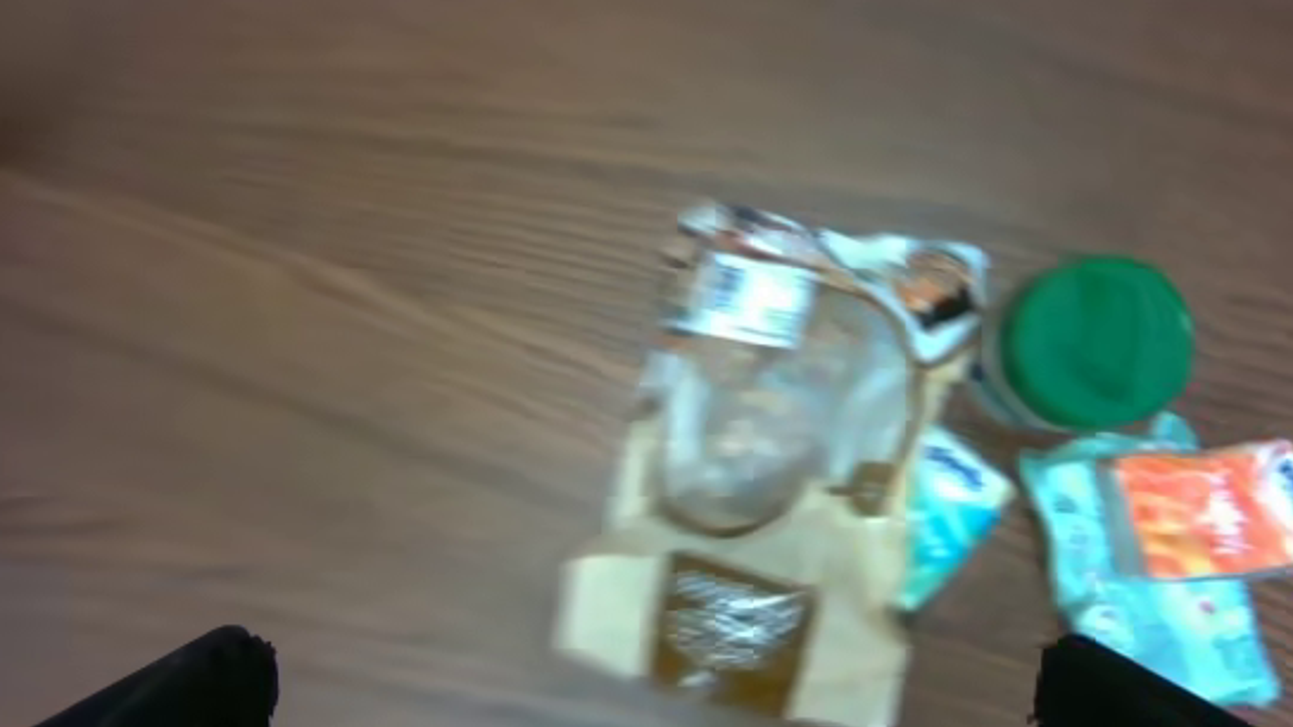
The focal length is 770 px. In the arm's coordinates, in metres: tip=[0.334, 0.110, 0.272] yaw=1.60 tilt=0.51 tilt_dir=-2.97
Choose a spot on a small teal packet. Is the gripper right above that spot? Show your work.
Small teal packet: pixel (942, 516)
Spot straight below the gripper: (717, 508)
Offset right in the image ≈ 0.098 m
Offset up in the image ≈ -0.002 m
Image right, in the arm's axes = (cos(yaw), sin(yaw)) = (cos(1.60), sin(1.60)) = (-0.029, 1.000)
Image up, in the arm's axes = (-sin(yaw), cos(yaw)) = (-1.000, -0.029)
Move = offset right × image right + offset up × image up = 0.098 × (-0.029, 1.000) + (-0.002) × (-1.000, -0.029) = (-0.001, 0.098) m
Goal = tip + move = (0.334, 0.110) + (-0.001, 0.098) = (0.333, 0.208) m
Distance to move = √((-0.001)² + 0.098²) = 0.098 m
Lined up (within 0.02 m)? 0.098 ≥ 0.02, so no
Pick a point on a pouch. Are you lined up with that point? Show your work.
Pouch: pixel (747, 523)
Spot straight below the gripper: (717, 508)
Offset right in the image ≈ 0.014 m
Offset up in the image ≈ -0.005 m
Image right, in the arm's axes = (cos(yaw), sin(yaw)) = (cos(1.60), sin(1.60)) = (-0.029, 1.000)
Image up, in the arm's axes = (-sin(yaw), cos(yaw)) = (-1.000, -0.029)
Move = offset right × image right + offset up × image up = 0.014 × (-0.029, 1.000) + (-0.005) × (-1.000, -0.029) = (0.005, 0.014) m
Goal = tip + move = (0.334, 0.110) + (0.005, 0.014) = (0.339, 0.124) m
Distance to move = √(0.005² + 0.014²) = 0.015 m
Lined up (within 0.02 m)? 0.015 < 0.02, so yes
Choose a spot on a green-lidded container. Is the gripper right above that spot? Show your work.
Green-lidded container: pixel (1096, 340)
Spot straight below the gripper: (717, 508)
Offset right in the image ≈ 0.141 m
Offset up in the image ≈ 0.068 m
Image right, in the arm's axes = (cos(yaw), sin(yaw)) = (cos(1.60), sin(1.60)) = (-0.029, 1.000)
Image up, in the arm's axes = (-sin(yaw), cos(yaw)) = (-1.000, -0.029)
Move = offset right × image right + offset up × image up = 0.141 × (-0.029, 1.000) + 0.068 × (-1.000, -0.029) = (-0.072, 0.139) m
Goal = tip + move = (0.334, 0.110) + (-0.072, 0.139) = (0.262, 0.249) m
Distance to move = √((-0.072)² + 0.139²) = 0.157 m
Lined up (within 0.02 m)? 0.157 ≥ 0.02, so no
